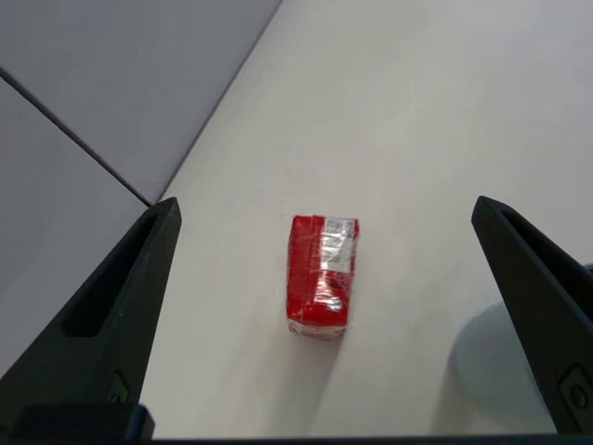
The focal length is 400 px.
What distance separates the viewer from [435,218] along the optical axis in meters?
0.27

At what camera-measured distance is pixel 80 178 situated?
0.717 ft

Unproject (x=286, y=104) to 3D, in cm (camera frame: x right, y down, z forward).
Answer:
(-0.8, -9.2, 31.5)

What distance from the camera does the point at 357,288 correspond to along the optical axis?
0.846 feet

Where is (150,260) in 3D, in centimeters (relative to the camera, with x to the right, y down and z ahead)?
(-3.5, 0.9, 9.5)

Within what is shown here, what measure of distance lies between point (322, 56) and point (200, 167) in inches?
5.33

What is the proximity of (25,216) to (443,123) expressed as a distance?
27.0 cm

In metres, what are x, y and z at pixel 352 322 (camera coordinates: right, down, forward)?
(0.036, 0.064, 0.251)

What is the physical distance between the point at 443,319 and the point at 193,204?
18.9 centimetres

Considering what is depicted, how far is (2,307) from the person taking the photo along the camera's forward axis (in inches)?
7.93

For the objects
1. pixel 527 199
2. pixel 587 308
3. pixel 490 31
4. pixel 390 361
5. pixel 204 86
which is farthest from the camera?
pixel 490 31

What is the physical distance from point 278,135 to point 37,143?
0.531ft

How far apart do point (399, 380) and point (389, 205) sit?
0.11 metres

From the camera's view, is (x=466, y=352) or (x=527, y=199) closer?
(x=466, y=352)

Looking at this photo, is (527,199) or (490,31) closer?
(527,199)

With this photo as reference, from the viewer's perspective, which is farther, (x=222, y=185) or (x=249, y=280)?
(x=222, y=185)

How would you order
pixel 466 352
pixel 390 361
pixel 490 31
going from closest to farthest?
pixel 466 352 < pixel 390 361 < pixel 490 31

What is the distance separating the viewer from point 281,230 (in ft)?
0.91

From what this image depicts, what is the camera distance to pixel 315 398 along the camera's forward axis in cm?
23.8

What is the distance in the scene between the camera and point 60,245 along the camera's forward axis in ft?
0.73

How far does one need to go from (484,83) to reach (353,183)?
0.13m

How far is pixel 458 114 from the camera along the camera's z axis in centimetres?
29.5

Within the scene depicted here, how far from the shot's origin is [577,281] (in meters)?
0.09
